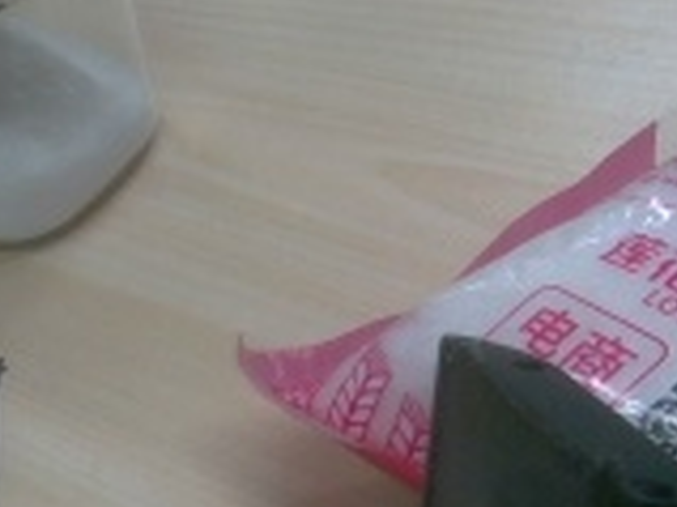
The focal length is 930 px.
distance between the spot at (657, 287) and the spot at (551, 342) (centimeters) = 1.7
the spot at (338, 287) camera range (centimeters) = 22.0
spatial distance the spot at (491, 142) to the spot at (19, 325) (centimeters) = 12.9
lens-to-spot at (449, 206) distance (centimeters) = 23.9
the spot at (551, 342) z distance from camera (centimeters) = 15.1
